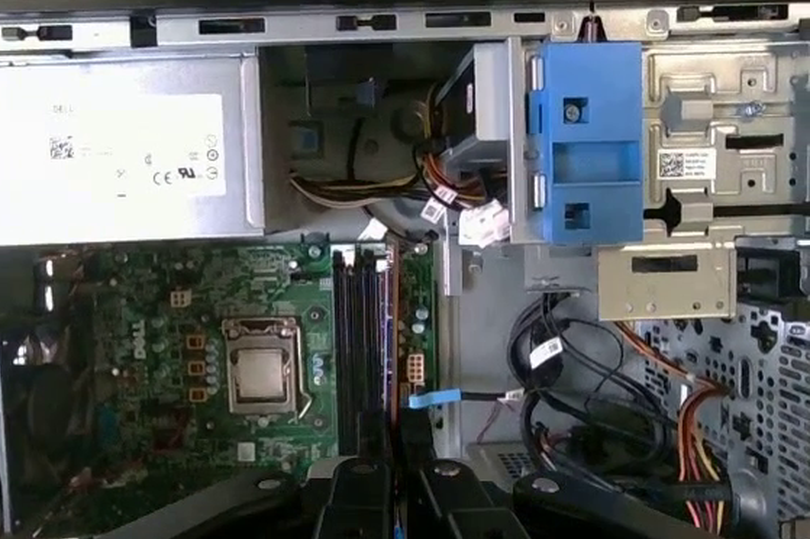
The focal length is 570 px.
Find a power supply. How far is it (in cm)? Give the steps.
Position in the image: (102, 161)
Edge pixels: (102, 62), (108, 241)
Apparent span = sqrt((108 - 102)^2 + (241 - 62)^2) = 179 px
Real span ≈ 7.6 cm
Distance from the camera = focal length * real span / apparent span = 570 * 7.6 / 179 = 24.2 cm
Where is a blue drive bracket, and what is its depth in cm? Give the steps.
Position in the image: (584, 141)
Edge pixels: (585, 44), (585, 242)
Apparent span = 242 - 44 = 198 px
Real span ≈ 8.1 cm
Distance from the camera = focal length * real span / apparent span = 570 * 8.1 / 198 = 23.3 cm
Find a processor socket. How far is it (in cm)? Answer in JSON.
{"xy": [261, 374], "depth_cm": 39.0}
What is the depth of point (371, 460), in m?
0.120
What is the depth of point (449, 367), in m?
0.409
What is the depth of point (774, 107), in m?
0.240
